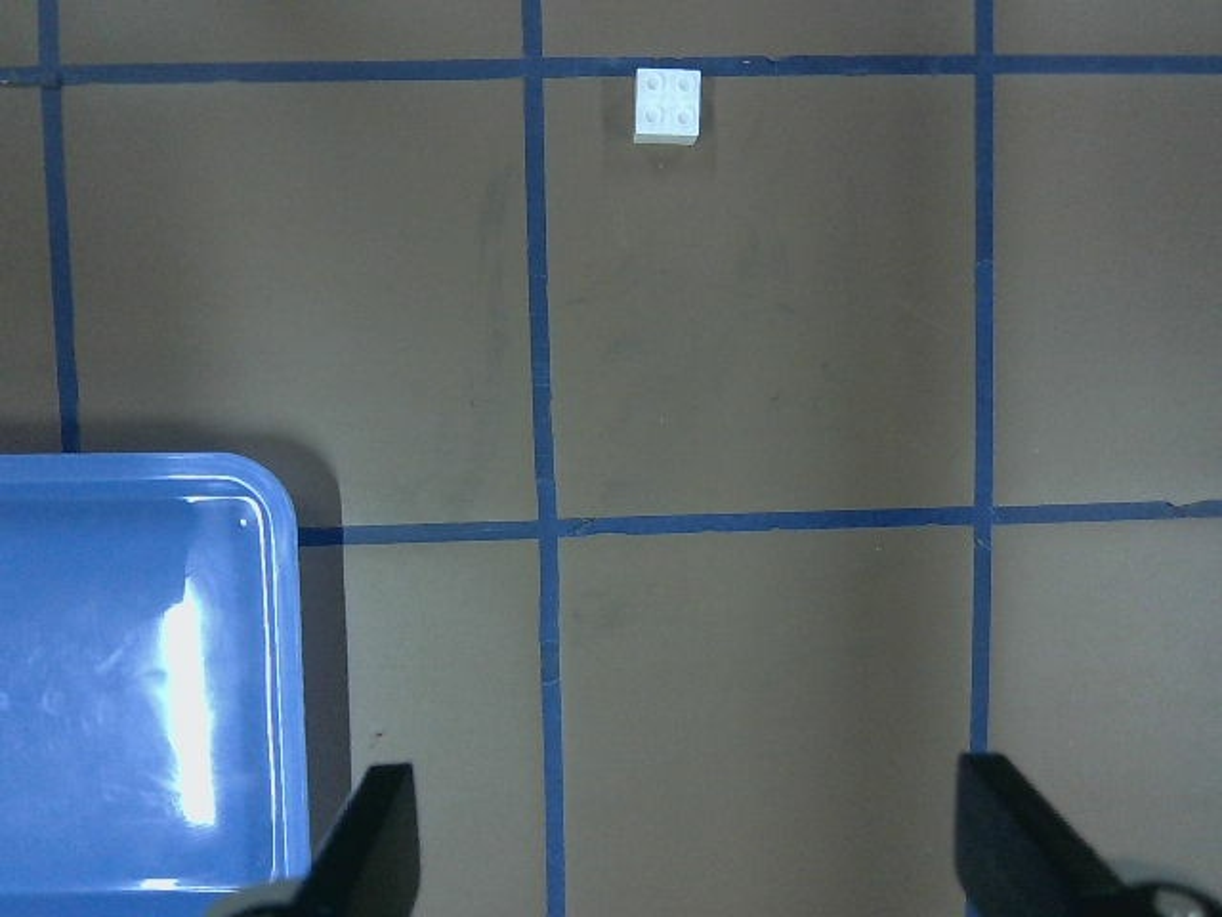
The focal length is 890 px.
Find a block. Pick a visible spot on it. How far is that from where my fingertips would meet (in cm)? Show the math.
Where the fingertips would meet: at (680, 778), depth ≈ 16.0 cm
Block: at (669, 94), depth ≈ 44.0 cm
Forward = object depth - fingertip depth = 44.0 - 16.0 = 28.0 cm
Right of the fingertips ≈ 1.5 cm
Down from the fingertips ≈ -23.8 cm
Distance = sqrt(forward^2 + right^2 + down^2) = sqrt(28.0^2 + 1.5^2 + (-23.8)^2) = 36.8 cm
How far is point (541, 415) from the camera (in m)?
0.47
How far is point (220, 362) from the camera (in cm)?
46.0
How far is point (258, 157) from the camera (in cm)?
45.2
